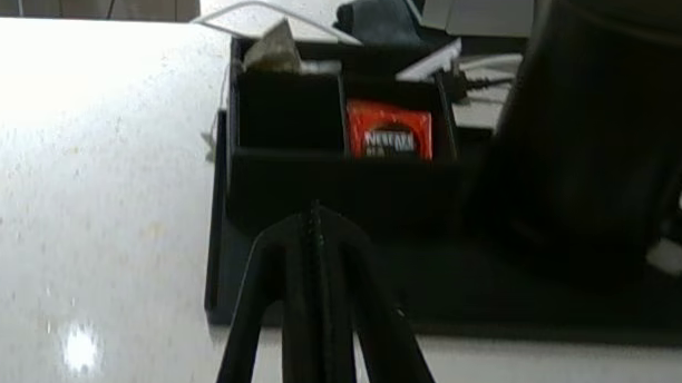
Of the two, point (285, 31) and point (72, 339), the one nearest the camera is point (72, 339).
Comparing how far point (52, 354) and point (187, 172) are from the camera, the nearer is point (52, 354).
The estimated depth of point (86, 85) from the camera is 647 millimeters.
The photo places point (48, 317) at a depth of 416 millimeters.
